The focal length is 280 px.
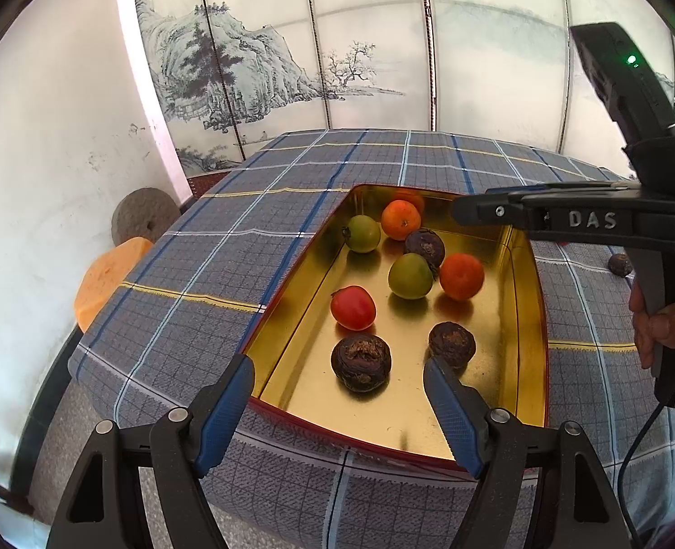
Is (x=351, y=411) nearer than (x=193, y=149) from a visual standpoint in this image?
Yes

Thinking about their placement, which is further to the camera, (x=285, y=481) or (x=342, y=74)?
(x=342, y=74)

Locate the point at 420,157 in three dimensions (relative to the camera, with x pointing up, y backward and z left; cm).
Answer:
(21.0, -45.2, -14.8)

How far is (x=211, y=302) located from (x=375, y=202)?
0.644ft

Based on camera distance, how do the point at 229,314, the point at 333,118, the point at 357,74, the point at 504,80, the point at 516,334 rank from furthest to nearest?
1. the point at 333,118
2. the point at 357,74
3. the point at 504,80
4. the point at 229,314
5. the point at 516,334

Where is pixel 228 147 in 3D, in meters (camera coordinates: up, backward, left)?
(0.685, -1.305, 0.584)

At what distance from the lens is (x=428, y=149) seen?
482 mm

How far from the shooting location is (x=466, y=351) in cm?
16.3

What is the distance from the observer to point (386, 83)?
825 millimetres

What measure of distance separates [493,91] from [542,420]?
976mm

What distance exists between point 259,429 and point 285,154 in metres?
0.528

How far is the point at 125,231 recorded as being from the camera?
1.148 meters

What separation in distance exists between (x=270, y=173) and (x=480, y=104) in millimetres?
755

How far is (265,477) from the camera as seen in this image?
136 mm

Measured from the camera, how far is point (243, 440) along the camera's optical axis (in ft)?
0.509

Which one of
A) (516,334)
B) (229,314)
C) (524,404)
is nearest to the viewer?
(524,404)

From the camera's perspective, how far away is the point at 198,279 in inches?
11.14

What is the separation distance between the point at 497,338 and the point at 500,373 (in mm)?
31

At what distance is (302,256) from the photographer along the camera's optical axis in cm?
21.0

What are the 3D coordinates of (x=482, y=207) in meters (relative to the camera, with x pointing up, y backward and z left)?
(0.039, -0.140, -0.082)

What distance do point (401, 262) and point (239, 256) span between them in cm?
18.0

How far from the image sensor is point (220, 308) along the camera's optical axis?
0.247m

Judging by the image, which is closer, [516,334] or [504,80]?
[516,334]
